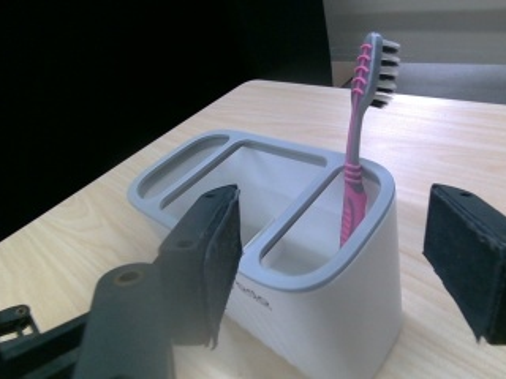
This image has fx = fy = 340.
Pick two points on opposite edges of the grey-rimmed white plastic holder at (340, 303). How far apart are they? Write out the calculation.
True size ≈ 17.4 cm
Edges: (212, 132), (393, 343)
Size in the image = √((393 − 212)² + (343 − 132)²) = 278 px
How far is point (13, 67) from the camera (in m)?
0.874
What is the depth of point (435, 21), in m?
1.290
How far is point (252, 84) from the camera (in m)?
0.589
